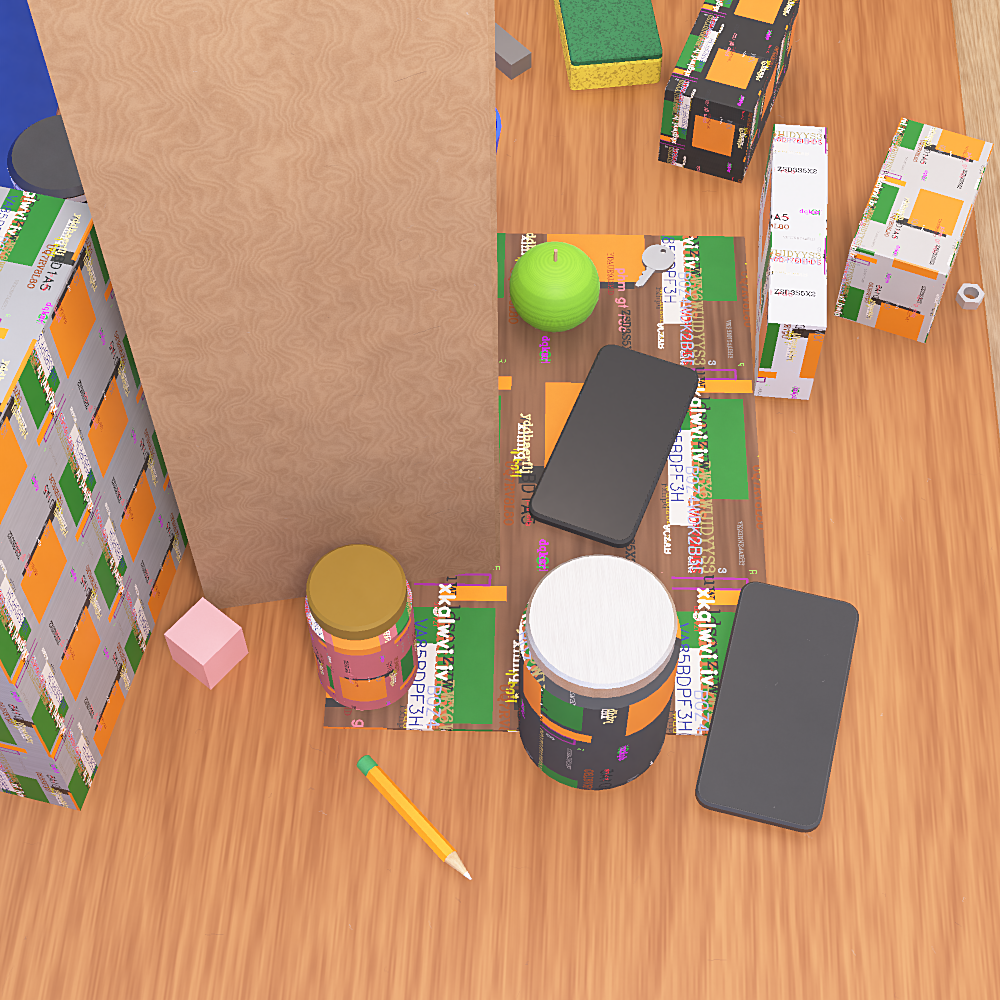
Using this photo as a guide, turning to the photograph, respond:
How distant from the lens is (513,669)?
1.103 meters

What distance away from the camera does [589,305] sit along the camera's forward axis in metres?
1.209

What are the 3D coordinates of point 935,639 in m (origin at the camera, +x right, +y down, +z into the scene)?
(0.268, 0.086, 1.116)

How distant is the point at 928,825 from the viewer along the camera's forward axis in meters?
1.052

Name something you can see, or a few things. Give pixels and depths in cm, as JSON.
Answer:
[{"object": "block", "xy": [206, 643], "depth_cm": 108.0}, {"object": "box", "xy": [792, 263], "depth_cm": 116.5}]

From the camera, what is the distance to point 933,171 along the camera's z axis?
121.7cm

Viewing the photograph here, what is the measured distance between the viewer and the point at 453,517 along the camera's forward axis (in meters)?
1.079

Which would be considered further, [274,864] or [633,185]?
[633,185]

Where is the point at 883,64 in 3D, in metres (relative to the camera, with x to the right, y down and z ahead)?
(0.291, -0.330, 1.373)

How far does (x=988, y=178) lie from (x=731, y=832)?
1464mm

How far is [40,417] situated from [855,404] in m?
0.567

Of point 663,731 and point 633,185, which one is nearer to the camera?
point 663,731

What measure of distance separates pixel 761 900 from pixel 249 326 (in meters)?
0.436

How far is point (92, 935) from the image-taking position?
1020 mm

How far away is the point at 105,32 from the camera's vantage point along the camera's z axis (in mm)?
722

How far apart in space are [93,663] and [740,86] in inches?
23.53

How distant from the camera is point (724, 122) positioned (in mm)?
1266

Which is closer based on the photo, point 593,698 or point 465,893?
point 593,698
